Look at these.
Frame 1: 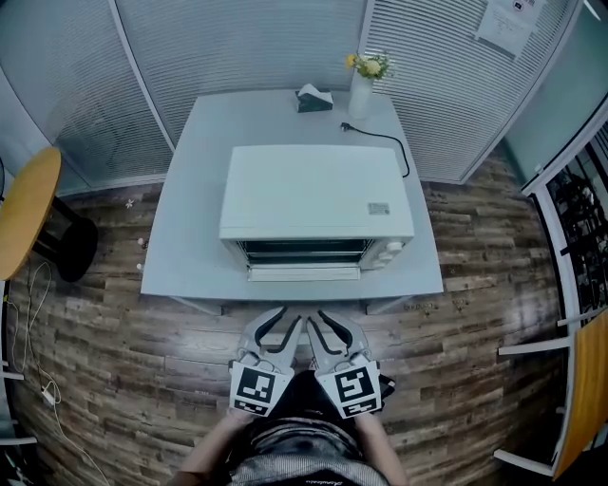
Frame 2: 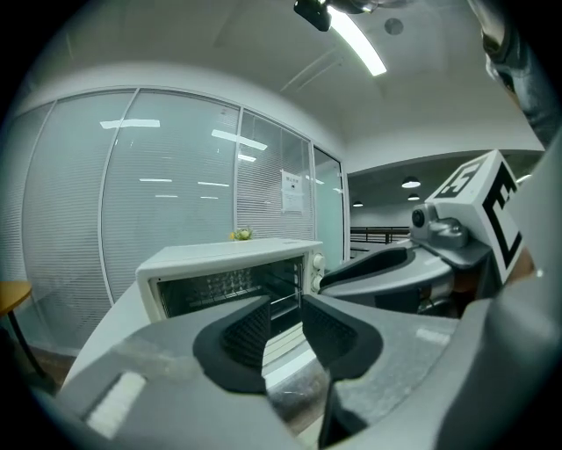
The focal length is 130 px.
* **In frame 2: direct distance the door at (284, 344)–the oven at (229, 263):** 0.3 meters.
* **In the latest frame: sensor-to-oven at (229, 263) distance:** 0.2 meters.
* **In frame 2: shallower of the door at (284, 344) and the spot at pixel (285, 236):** The door at (284, 344).
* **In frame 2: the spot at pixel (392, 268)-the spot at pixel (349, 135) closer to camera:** The spot at pixel (392, 268).
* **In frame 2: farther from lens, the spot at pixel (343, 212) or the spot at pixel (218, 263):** The spot at pixel (343, 212).
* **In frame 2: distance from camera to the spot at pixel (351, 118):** 2.2 meters.
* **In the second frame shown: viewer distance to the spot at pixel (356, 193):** 4.0 meters.
